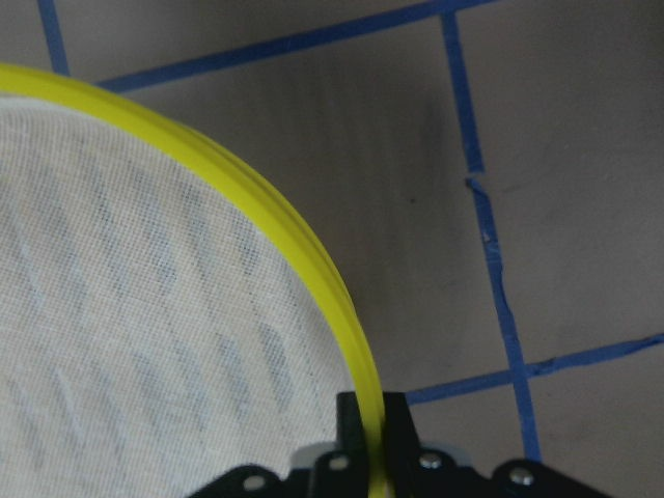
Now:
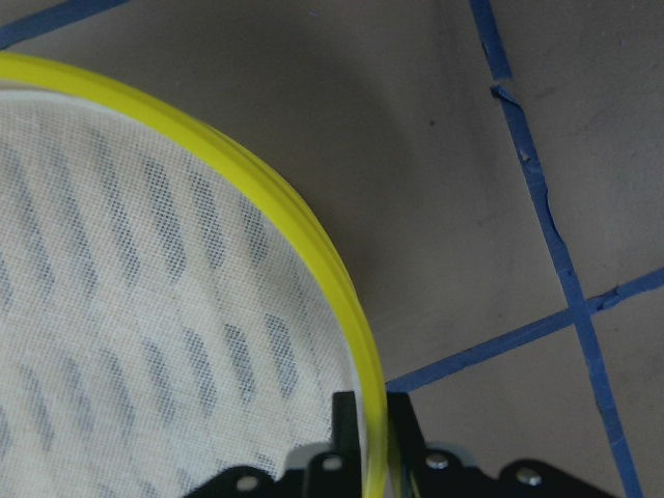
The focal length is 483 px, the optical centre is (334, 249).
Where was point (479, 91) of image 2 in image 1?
[455, 180]
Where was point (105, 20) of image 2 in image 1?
[168, 87]
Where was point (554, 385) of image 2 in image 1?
[489, 433]
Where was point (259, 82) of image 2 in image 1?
[279, 150]
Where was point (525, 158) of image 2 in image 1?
[487, 239]
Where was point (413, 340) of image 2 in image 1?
hidden
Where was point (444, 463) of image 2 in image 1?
on the gripper
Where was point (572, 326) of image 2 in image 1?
[510, 385]
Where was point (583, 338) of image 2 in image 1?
[519, 397]
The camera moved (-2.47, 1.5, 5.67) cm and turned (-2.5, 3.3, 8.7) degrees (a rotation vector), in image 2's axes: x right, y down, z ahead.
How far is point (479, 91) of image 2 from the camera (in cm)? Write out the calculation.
Match in image 1: (455, 180)
Lens distortion: small
Corrected for the turn = (455, 180) rotated by (2.5, -3.3, -8.7) degrees = (413, 144)
Parallax in x = 413 - 479 = -66 px
Pixels from centre = 413 - 334 = 79 px
Depth = (focal length · move right - pixels from centre · move ahead) / parallax = (483 · (-2.47) - 79 · 5.67) / (-66) = (-1193.01 - 447.93) / (-66) = -1640.94 / (-66) = 24.9 cm
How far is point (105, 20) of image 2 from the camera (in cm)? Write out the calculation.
Match in image 1: (168, 87)
Lens distortion: small
Corrected for the turn = (168, 87) rotated by (2.5, -3.3, -8.7) degrees = (108, 90)
Parallax in y = 90 - 20 = 70 px
Pixels from centre = 90 - 249 = -159 px
Depth = (focal length · move down - pixels from centre · move ahead) / parallax = (483 · 1.5 - (-159) · 5.67) / 70 = (724.5 - (-901.53)) / 70 = 1626.03 / 70 = 23.2 cm
